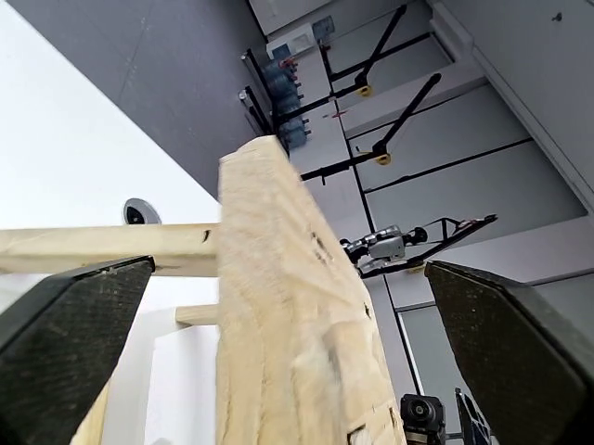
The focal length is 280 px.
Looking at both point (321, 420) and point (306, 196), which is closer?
point (321, 420)

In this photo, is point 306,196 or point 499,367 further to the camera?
point 306,196

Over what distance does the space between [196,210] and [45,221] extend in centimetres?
22.4

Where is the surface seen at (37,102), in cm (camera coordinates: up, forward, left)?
(13.5, 26.5, 24.8)

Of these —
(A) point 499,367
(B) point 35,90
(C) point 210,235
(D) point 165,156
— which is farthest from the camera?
(D) point 165,156

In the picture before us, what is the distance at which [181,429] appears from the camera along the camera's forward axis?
0.320m

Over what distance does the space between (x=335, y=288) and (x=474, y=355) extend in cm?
4.8

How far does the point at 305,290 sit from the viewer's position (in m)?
0.082

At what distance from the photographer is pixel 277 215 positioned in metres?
0.085

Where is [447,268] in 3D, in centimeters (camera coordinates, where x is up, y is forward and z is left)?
(-0.8, 8.8, -4.7)

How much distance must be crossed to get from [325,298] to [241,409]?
42mm

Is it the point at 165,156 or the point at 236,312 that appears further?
the point at 165,156

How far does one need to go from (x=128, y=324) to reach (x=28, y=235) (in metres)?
0.091

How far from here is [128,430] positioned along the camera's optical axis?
0.862ft

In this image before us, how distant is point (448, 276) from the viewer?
0.283 feet

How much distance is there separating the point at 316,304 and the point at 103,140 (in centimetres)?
36.1

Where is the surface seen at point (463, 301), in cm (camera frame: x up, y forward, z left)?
(-1.6, 7.8, -4.6)

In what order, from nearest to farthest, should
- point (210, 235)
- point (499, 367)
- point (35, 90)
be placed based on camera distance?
1. point (499, 367)
2. point (210, 235)
3. point (35, 90)

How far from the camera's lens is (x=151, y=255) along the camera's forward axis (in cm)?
10.7

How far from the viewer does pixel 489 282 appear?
0.230 ft

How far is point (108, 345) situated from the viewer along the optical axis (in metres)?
0.075

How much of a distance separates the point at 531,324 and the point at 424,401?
0.274 metres

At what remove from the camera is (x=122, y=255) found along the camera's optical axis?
111mm
